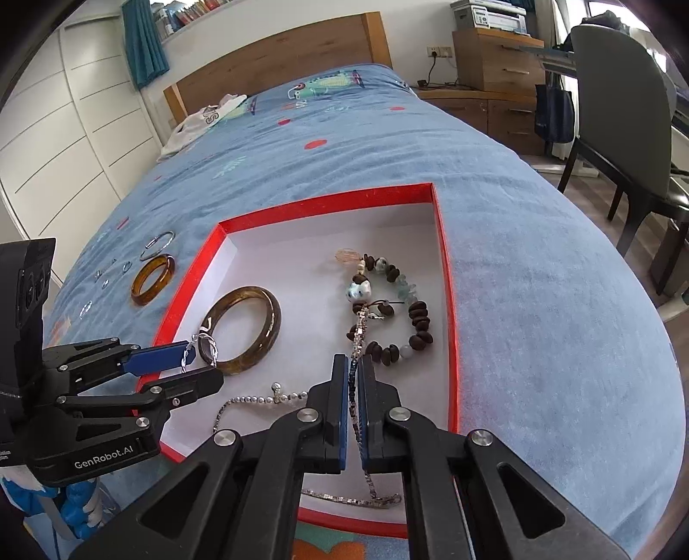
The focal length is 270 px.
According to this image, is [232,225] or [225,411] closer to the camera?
[225,411]

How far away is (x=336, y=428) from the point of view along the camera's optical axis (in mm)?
74

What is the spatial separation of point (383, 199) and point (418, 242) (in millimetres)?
43

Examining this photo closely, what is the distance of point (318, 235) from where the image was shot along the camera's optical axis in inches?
8.97

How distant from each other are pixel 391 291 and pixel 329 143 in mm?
375

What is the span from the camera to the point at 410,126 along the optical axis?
1.356 feet

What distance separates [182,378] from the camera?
124mm

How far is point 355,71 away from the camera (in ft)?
3.278

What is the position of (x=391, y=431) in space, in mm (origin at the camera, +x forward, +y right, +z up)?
(74, 13, -43)

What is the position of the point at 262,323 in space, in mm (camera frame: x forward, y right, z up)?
(189, -66, -22)

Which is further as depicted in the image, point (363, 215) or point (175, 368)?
point (363, 215)

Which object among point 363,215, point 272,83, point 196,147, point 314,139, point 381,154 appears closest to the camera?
point 363,215

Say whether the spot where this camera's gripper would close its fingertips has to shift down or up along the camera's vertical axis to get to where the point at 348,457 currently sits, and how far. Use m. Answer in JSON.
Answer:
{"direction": "down", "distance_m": 0.048}

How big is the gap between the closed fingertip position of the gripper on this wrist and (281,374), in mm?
57

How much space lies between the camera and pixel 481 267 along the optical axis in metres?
0.171

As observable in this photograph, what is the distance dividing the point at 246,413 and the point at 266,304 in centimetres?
8.0

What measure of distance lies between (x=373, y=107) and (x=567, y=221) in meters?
0.646

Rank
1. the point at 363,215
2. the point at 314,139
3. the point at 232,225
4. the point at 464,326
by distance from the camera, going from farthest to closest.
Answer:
the point at 314,139 > the point at 232,225 > the point at 363,215 > the point at 464,326

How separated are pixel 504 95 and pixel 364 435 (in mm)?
1762

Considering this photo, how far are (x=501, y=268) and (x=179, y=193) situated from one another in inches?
23.52

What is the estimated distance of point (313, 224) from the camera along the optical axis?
0.724ft

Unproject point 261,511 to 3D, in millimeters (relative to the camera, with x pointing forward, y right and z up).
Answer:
(41, -19, -47)

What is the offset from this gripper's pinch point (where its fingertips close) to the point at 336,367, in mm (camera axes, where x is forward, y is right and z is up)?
(-18, -7, 5)

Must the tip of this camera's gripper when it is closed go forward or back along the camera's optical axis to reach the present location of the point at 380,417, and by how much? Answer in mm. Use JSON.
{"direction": "back", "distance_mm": 51}

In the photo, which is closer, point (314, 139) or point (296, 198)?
point (296, 198)

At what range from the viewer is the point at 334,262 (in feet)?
0.679

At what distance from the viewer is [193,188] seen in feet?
1.482
